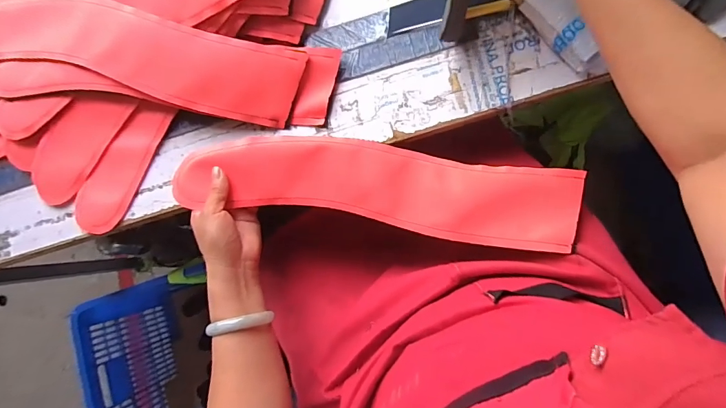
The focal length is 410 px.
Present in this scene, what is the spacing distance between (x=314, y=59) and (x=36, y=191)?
407 mm

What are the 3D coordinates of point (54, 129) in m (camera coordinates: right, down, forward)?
(-0.396, -0.098, 0.549)

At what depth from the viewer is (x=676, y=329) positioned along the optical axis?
20.5 centimetres

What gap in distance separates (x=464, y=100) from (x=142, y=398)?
3.839 feet

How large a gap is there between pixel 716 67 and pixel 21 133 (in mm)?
741

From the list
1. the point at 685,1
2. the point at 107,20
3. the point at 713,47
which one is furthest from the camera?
the point at 107,20

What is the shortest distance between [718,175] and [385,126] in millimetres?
314

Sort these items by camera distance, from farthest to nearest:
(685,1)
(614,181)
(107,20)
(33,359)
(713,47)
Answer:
1. (33,359)
2. (614,181)
3. (107,20)
4. (685,1)
5. (713,47)

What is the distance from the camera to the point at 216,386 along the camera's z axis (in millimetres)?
428

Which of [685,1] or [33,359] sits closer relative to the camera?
[685,1]

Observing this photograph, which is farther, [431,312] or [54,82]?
[54,82]

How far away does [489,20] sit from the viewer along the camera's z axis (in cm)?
46.0

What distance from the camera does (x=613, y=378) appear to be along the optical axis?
0.216 m

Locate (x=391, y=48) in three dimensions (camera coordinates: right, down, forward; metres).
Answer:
(0.036, -0.190, 0.483)

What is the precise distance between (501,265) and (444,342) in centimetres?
11.7

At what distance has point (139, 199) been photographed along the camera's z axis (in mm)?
537

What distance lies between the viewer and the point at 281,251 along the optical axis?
578 millimetres

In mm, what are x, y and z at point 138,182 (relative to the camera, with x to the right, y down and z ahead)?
(-282, -29, 536)

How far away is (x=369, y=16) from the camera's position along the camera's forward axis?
0.494 m

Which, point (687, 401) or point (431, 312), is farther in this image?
point (431, 312)

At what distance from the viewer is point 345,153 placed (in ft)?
1.541

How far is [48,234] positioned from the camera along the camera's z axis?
56.6 cm

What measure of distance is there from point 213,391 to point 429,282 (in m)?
0.244
